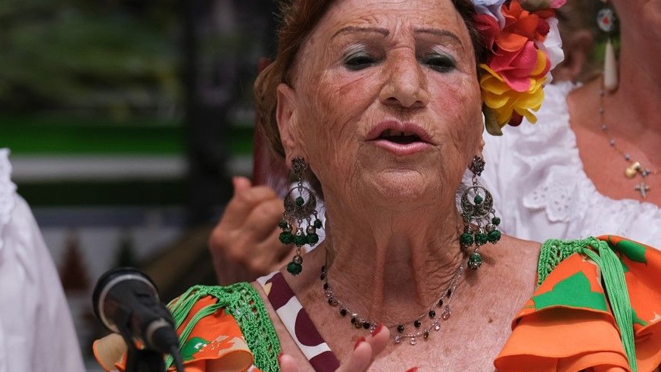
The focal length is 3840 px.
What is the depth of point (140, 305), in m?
4.699
